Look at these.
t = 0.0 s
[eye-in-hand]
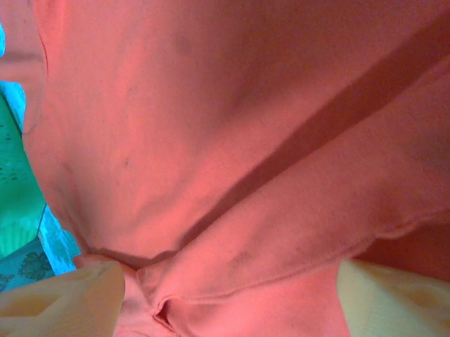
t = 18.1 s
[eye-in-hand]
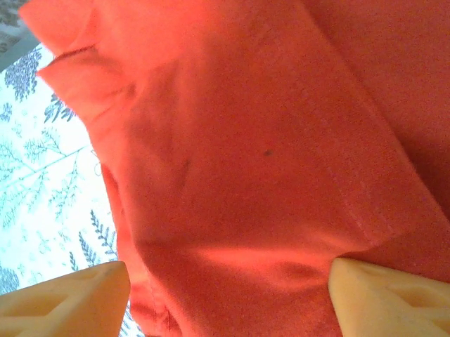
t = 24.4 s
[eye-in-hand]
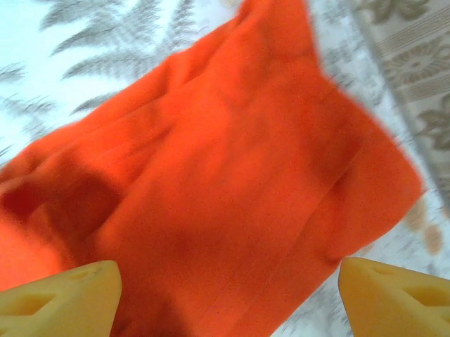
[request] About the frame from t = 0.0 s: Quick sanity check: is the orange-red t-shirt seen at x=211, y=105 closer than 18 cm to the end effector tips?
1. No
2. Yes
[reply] 2. Yes
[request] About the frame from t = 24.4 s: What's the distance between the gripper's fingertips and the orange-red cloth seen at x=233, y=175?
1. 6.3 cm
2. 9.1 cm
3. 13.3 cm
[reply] 1. 6.3 cm
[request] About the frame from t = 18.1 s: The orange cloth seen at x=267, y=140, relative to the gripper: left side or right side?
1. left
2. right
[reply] 2. right
